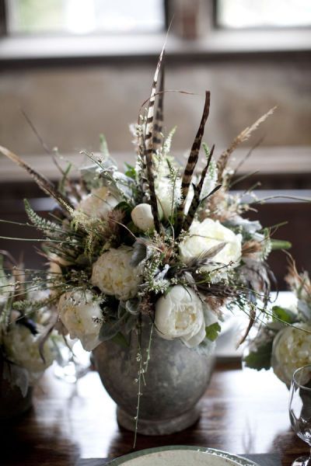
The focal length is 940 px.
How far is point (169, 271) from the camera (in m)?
1.368
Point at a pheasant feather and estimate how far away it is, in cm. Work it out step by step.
Location: (197, 195)
Edges: (185, 231), (214, 145)
Apparent size = √((214 − 185)² + (231 − 145)²) = 91 px
True size ≈ 12.9 cm
Distance from the camera = focal length × true size ÷ apparent size = 940 × 12.9 ÷ 91 = 133.3 cm
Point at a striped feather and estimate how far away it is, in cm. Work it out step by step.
Location: (151, 144)
Edges: (155, 229), (163, 46)
Apparent size = √((163 − 155)² + (229 − 46)²) = 183 px
True size ≈ 25.8 cm
Distance from the camera = focal length × true size ÷ apparent size = 940 × 25.8 ÷ 183 = 132.5 cm
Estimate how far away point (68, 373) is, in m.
1.652
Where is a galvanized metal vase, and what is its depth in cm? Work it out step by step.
Location: (161, 382)
Edges: (94, 357), (198, 401)
Apparent size = √((198 − 94)² + (401 − 357)²) = 113 px
True size ≈ 17.4 cm
Distance from the camera = focal length × true size ÷ apparent size = 940 × 17.4 ÷ 113 = 144.7 cm
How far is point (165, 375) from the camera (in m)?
1.432
